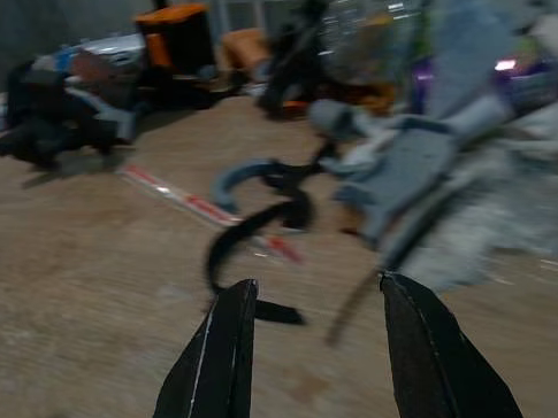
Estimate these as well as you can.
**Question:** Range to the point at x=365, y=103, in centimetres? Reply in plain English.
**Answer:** The camera is separated from the point at x=365, y=103 by 39.3 centimetres.

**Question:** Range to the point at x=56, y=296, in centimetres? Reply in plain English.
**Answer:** The camera is separated from the point at x=56, y=296 by 28.1 centimetres.

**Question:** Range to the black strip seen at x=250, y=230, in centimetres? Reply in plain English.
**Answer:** The camera is separated from the black strip seen at x=250, y=230 by 29.3 centimetres.

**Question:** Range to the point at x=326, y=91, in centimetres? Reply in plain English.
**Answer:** The camera is separated from the point at x=326, y=91 by 41.5 centimetres.

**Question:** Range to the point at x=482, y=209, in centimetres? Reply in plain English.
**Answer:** The camera is separated from the point at x=482, y=209 by 25.6 centimetres.

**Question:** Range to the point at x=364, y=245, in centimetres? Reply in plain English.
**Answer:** The camera is separated from the point at x=364, y=245 by 27.5 centimetres.

